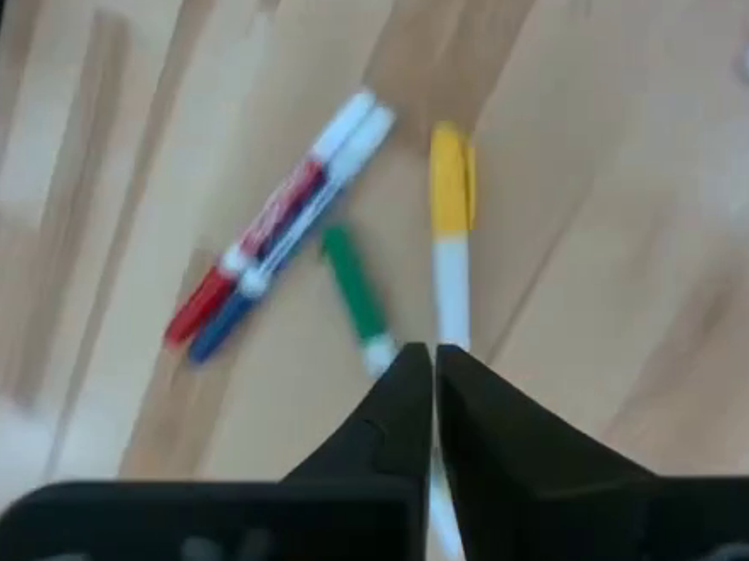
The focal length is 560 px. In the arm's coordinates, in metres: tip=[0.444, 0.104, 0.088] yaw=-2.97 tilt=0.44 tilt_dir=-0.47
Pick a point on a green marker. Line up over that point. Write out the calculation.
Green marker: at (366, 313)
Going straight down, the gripper lands at: (501, 292)
Error right in the picture ≈ -0.047 m
Error up in the picture ≈ -0.010 m
Picture right, in the arm's axes = (cos(yaw), sin(yaw)) = (cos(-2.97), sin(-2.97)) = (-0.985, -0.171)
Picture up, in the arm's axes = (-sin(yaw), cos(yaw)) = (0.171, -0.985)
Move = error right * picture right + error up * picture up = -0.047 * (-0.985, -0.171) + (-0.010) * (0.171, -0.985) = (0.045, 0.018) m
New position = tip + move = (0.444, 0.104) + (0.045, 0.018) = (0.489, 0.122) m
Distance to move = sqrt(0.045^2 + 0.018^2) = 0.048 m
Lined up to begin with (within 0.02 m)? 0.048 >= 0.02, so no
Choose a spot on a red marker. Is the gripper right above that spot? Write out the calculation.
Red marker: at (305, 179)
Going straight down, the gripper lands at: (501, 292)
Error right in the picture ≈ -0.071 m
Error up in the picture ≈ 0.040 m
Picture right, in the arm's axes = (cos(yaw), sin(yaw)) = (cos(-2.97), sin(-2.97)) = (-0.985, -0.171)
Picture up, in the arm's axes = (-sin(yaw), cos(yaw)) = (0.171, -0.985)
Move = error right * picture right + error up * picture up = -0.071 * (-0.985, -0.171) + 0.040 * (0.171, -0.985) = (0.077, -0.027) m
New position = tip + move = (0.444, 0.104) + (0.077, -0.027) = (0.521, 0.077) m
Distance to move = sqrt(0.077^2 + (-0.027)^2) = 0.082 m
Lined up (within 0.02 m)? 0.082 >= 0.02, so no
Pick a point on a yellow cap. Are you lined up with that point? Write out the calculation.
Yellow cap: at (450, 147)
Going straight down, the gripper lands at: (501, 292)
Error right in the picture ≈ -0.017 m
Error up in the picture ≈ 0.050 m
Picture right, in the arm's axes = (cos(yaw), sin(yaw)) = (cos(-2.97), sin(-2.97)) = (-0.985, -0.171)
Picture up, in the arm's axes = (-sin(yaw), cos(yaw)) = (0.171, -0.985)
Move = error right * picture right + error up * picture up = -0.017 * (-0.985, -0.171) + 0.050 * (0.171, -0.985) = (0.025, -0.046) m
New position = tip + move = (0.444, 0.104) + (0.025, -0.046) = (0.469, 0.058) m
Distance to move = sqrt(0.025^2 + (-0.046)^2) = 0.052 m
Lined up (within 0.02 m)? 0.052 >= 0.02, so no
